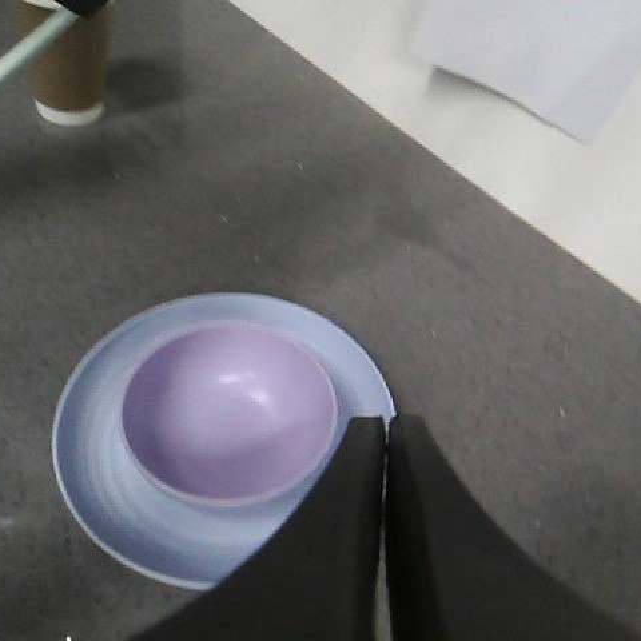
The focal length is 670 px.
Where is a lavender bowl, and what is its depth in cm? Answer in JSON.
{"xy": [231, 406], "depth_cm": 47.2}
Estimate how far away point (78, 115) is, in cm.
62.5
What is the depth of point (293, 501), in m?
0.433
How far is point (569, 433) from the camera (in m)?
0.555
